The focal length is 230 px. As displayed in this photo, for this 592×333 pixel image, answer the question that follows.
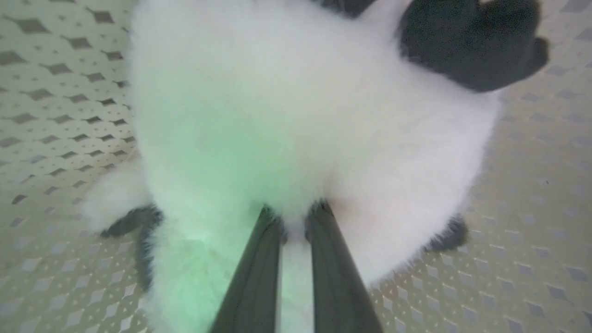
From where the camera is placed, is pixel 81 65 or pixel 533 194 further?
pixel 533 194

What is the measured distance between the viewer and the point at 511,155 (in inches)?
5.20

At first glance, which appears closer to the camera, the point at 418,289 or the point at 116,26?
the point at 116,26

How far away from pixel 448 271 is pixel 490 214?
0.152 ft

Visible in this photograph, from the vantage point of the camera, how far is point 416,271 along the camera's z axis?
153mm

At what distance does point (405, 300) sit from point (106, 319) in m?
0.176

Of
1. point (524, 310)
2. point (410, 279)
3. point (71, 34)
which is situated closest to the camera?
point (71, 34)

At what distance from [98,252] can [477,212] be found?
244 mm

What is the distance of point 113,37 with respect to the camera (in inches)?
3.43

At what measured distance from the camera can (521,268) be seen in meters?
0.115

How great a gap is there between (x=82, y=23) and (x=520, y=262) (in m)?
0.230

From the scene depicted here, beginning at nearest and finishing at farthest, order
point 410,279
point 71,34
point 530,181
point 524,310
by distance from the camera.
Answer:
point 71,34, point 524,310, point 530,181, point 410,279

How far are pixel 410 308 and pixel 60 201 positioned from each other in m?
0.218

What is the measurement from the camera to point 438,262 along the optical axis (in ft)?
0.488

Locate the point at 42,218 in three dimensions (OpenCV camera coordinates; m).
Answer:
(-0.134, 0.031, 0.113)

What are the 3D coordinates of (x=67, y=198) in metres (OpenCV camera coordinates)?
(-0.132, 0.022, 0.126)

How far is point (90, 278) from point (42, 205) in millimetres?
47

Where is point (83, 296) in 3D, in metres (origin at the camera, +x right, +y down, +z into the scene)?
(-0.112, 0.073, 0.114)

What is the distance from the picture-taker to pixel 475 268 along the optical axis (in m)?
0.131

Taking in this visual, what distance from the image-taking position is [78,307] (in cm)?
11.0

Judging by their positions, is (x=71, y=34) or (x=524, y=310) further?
(x=524, y=310)

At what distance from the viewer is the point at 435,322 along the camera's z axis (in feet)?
0.408

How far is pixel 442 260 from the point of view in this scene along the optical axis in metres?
0.147
